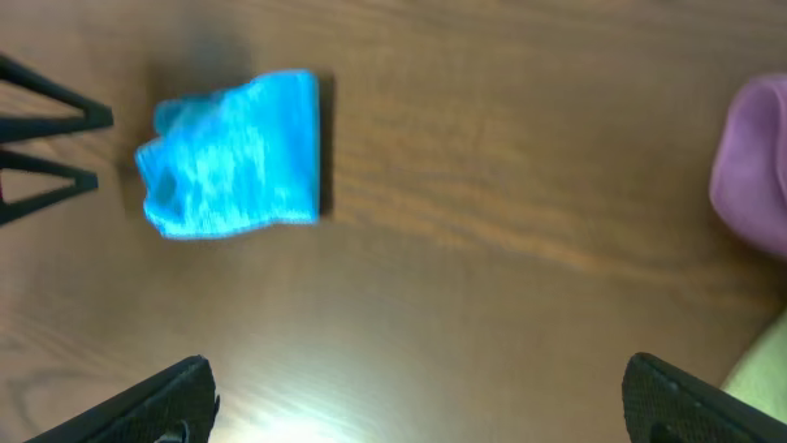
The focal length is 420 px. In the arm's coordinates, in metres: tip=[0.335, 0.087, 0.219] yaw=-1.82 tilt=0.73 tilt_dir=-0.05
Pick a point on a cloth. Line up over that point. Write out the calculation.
Cloth: at (229, 164)
Where the gripper would land: (467, 366)
Offset right in the image ≈ -0.190 m
Offset up in the image ≈ 0.160 m
Image right, in the arm's axes = (cos(yaw), sin(yaw)) = (cos(-1.82), sin(-1.82)) = (-0.247, -0.969)
Image up, in the arm's axes = (-sin(yaw), cos(yaw)) = (0.969, -0.247)
Move = offset right * image right + offset up * image up = -0.190 * (-0.247, -0.969) + 0.160 * (0.969, -0.247) = (0.202, 0.145) m
New position = tip + move = (0.335, 0.087) + (0.202, 0.145) = (0.537, 0.232) m
Length of the move = sqrt(0.202^2 + 0.145^2) = 0.249 m
Lined up before the move (within 0.02 m)? 0.249 >= 0.02, so no
